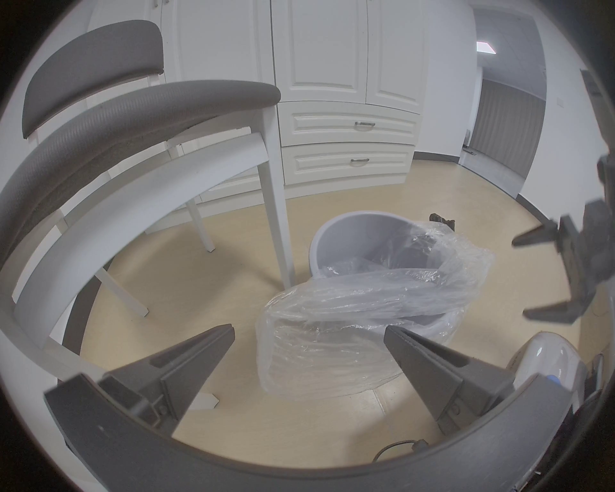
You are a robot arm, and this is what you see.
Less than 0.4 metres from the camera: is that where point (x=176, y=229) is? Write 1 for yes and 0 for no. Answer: 0
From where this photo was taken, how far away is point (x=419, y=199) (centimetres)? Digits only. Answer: 82.8
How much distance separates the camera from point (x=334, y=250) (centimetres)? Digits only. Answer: 30.5
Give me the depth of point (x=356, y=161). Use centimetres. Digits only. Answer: 78.4
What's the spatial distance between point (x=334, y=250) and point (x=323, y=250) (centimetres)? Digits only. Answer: 4.4
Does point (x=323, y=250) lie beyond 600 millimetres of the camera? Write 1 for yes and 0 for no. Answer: 0
